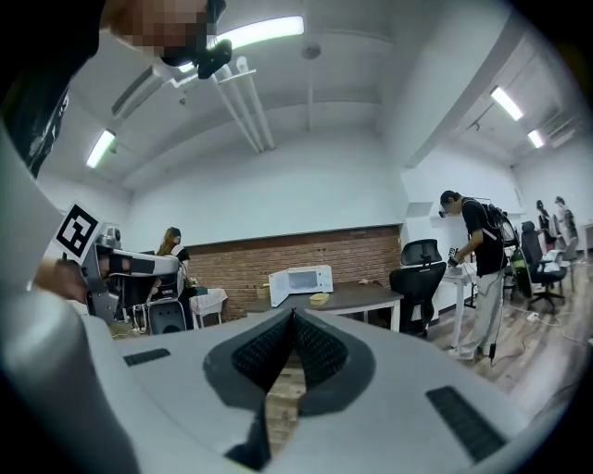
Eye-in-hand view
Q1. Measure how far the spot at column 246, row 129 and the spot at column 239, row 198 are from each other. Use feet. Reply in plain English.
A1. Approximately 3.0 ft.

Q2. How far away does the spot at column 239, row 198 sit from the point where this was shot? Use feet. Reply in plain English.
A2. 5.9 ft, roughly.

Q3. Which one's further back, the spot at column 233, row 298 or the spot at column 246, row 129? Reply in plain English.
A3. The spot at column 233, row 298 is deeper.

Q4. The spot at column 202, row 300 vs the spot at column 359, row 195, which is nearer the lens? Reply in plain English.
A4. The spot at column 202, row 300 sits closer.

